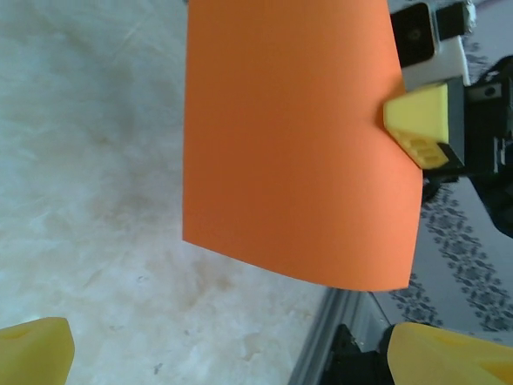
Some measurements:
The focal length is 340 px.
Operator: Can you tell me the distance from the gripper's fingers to the orange paper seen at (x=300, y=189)? No need to be exact.
Robot: 11 cm
